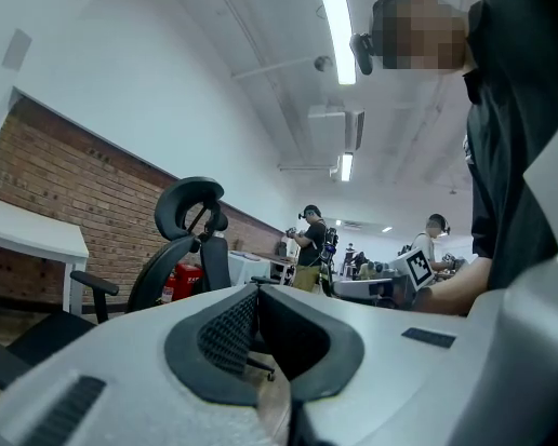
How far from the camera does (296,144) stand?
3244mm

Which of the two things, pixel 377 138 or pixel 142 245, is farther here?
pixel 377 138

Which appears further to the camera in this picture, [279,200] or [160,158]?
[279,200]

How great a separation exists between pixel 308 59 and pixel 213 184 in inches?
80.38

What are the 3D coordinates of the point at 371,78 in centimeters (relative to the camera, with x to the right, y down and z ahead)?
(140.1, -199.7, 168.0)

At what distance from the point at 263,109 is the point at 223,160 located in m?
1.267

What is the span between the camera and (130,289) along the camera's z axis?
1.146 meters

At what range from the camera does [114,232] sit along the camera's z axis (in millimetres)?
968

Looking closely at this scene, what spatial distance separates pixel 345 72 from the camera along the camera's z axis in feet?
4.305

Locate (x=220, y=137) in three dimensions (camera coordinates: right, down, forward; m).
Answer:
(-0.751, -1.108, 1.851)

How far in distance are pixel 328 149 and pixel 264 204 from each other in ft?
5.357

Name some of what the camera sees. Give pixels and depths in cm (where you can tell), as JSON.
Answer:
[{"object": "white table", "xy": [12, 229]}, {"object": "red fire extinguisher", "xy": [170, 286], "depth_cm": 147.0}, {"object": "brick wall", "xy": [72, 190]}, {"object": "black office chair", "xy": [160, 267], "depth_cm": 20.6}]

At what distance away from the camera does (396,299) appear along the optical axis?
246mm

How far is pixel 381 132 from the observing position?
8.924 ft

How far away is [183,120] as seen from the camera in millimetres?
1297

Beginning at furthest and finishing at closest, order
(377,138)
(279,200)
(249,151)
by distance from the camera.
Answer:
(279,200) → (377,138) → (249,151)

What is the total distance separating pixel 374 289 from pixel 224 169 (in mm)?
2189

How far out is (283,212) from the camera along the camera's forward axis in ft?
14.800
